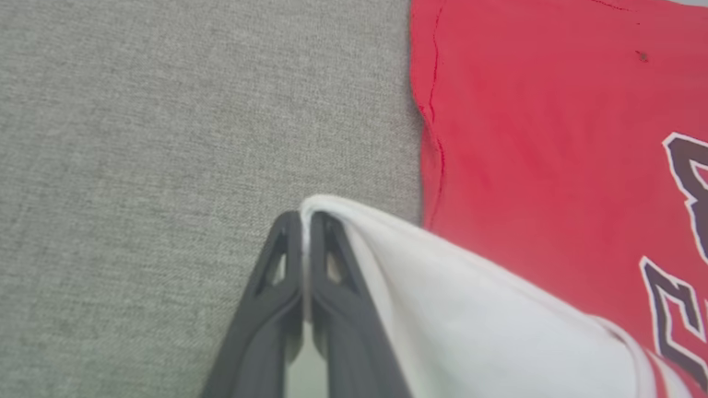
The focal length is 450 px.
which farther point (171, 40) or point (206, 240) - point (171, 40)
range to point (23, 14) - 17.6 cm
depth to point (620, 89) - 25.5 cm
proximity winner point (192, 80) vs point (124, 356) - point (124, 356)
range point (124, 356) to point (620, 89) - 27.0 cm
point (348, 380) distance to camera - 6.6 cm
